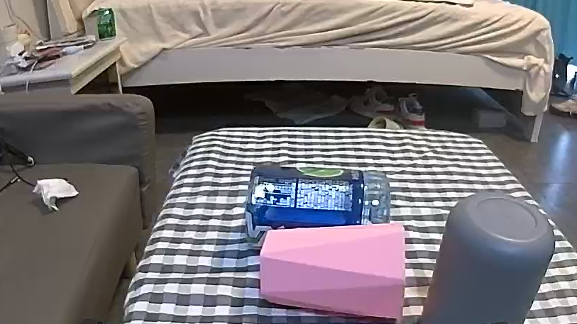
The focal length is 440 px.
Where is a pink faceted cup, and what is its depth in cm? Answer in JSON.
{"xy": [333, 272], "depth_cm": 27.5}
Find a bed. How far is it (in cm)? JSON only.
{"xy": [311, 28], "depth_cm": 157.7}
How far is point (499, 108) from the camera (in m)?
2.012
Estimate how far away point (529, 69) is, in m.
1.622
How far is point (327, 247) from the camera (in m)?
0.284
